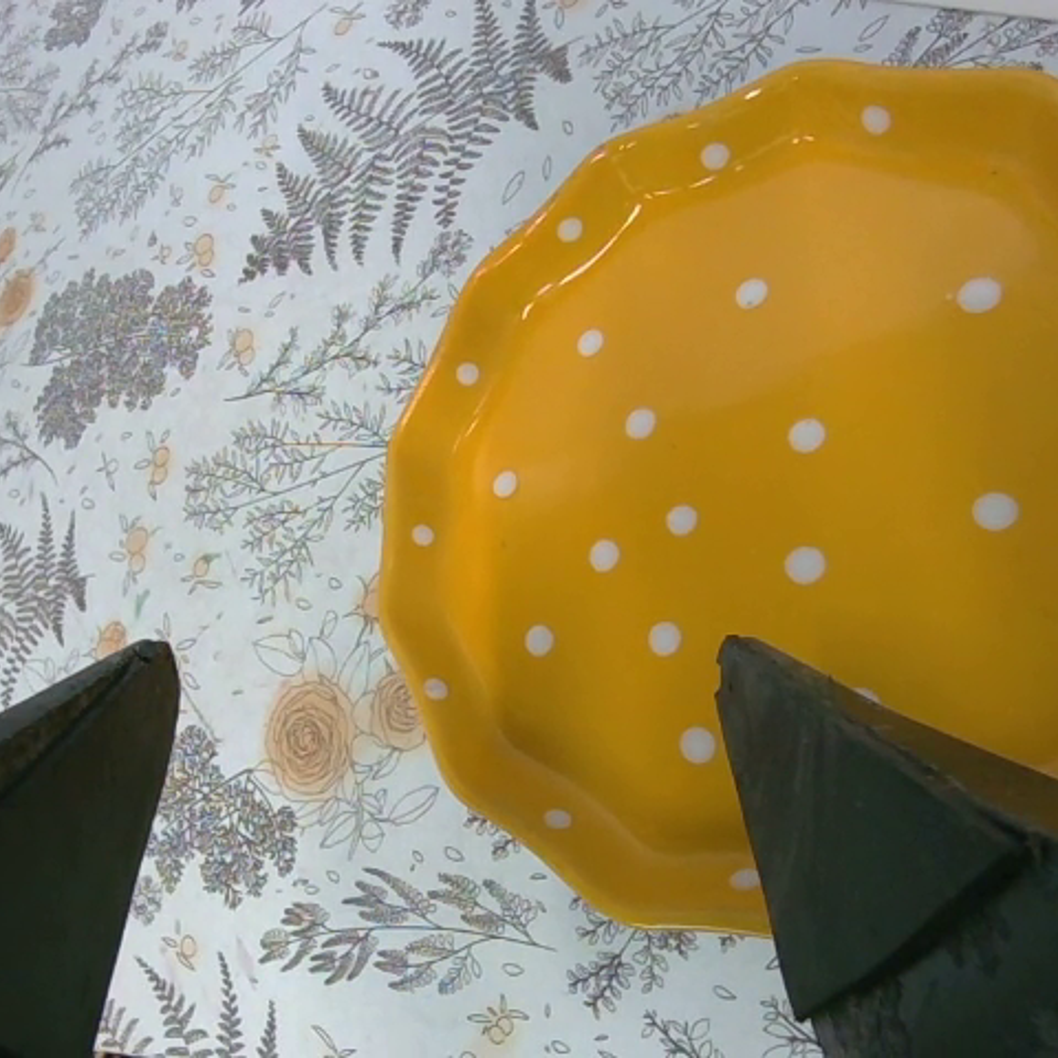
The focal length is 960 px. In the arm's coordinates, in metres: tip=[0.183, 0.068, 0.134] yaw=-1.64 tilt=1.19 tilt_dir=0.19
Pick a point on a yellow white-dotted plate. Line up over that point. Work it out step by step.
Yellow white-dotted plate: pixel (851, 408)
Going straight down, the gripper lands at: (655, 693)
Offset right in the image ≈ 0.049 m
Offset up in the image ≈ 0.060 m
Image right, in the arm's axes = (cos(yaw), sin(yaw)) = (cos(-1.64), sin(-1.64)) = (-0.069, -0.998)
Image up, in the arm's axes = (-sin(yaw), cos(yaw)) = (0.998, -0.069)
Move = offset right × image right + offset up × image up = 0.049 × (-0.069, -0.998) + 0.060 × (0.998, -0.069) = (0.056, -0.053) m
Goal = tip + move = (0.183, 0.068) + (0.056, -0.053) = (0.239, 0.015) m
Distance to move = √(0.056² + (-0.053)²) = 0.077 m
Lined up to begin with (within 0.02 m)? 0.077 ≥ 0.02, so no
